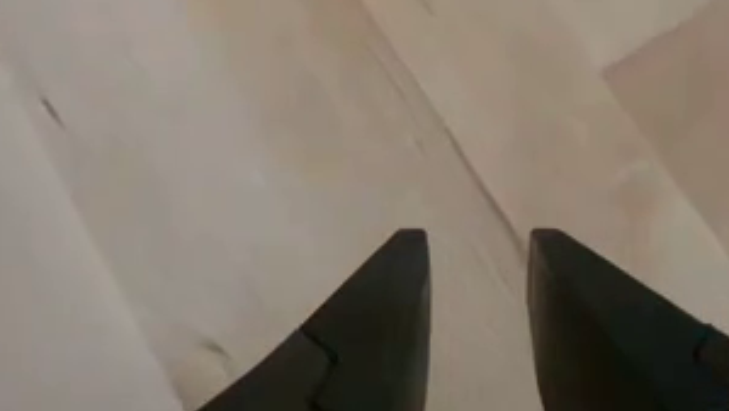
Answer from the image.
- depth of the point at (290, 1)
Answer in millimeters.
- Somewhere near 207mm.
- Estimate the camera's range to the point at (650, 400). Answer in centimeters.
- Around 7.0cm.
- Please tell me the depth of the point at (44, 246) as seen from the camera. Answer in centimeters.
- Roughly 18.8cm from the viewpoint.
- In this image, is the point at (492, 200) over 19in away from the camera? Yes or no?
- no
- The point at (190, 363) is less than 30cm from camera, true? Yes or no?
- yes
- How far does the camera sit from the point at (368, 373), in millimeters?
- The camera is 68mm from the point at (368, 373).
